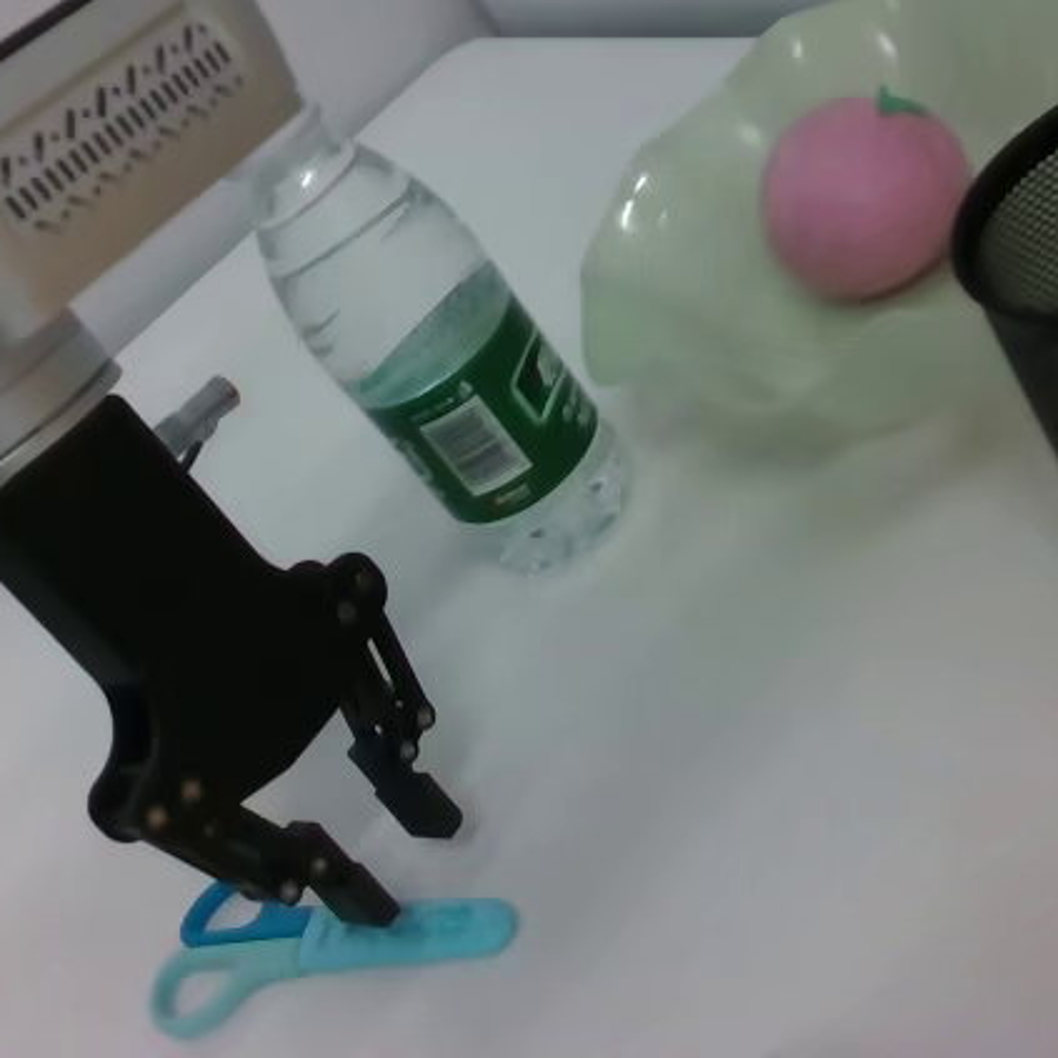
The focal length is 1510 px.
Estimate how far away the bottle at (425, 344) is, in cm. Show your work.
True size ≈ 5.7 cm
Edges: (358, 404), (501, 279)
Size in pixels = √((501 - 358)² + (404 - 279)²) = 190 px
Depth = focal length × true size / size in pixels = 1510 × 5.7 / 190 = 45.3 cm
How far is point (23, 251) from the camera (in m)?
0.278
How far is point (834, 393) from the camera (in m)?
0.412
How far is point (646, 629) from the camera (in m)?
0.443
